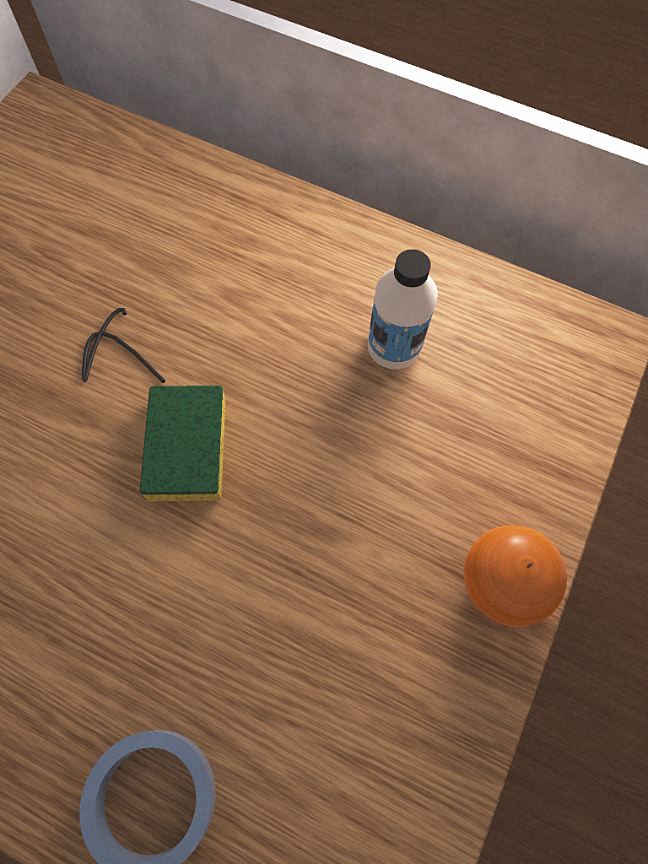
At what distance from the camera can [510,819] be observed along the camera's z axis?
1.231m

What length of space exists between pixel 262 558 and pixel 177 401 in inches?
6.67

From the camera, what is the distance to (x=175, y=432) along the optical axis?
605 millimetres

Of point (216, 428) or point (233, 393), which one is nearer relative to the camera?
point (216, 428)

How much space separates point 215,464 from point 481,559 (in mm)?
248

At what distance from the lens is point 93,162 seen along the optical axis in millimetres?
767

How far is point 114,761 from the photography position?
0.503 meters

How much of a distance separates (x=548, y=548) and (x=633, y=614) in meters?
1.023

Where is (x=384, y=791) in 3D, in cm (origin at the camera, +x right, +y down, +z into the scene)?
(4.8, 28.7, 51.9)

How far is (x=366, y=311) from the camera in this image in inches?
27.29

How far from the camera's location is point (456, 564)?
0.590 metres

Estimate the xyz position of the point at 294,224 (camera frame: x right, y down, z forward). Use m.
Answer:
(-0.033, -0.235, 0.736)

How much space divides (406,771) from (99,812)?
241 millimetres

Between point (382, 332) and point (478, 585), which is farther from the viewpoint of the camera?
point (382, 332)

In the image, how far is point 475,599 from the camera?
1.759ft

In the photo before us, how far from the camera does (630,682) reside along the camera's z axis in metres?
1.330

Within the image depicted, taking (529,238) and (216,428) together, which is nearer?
(216,428)
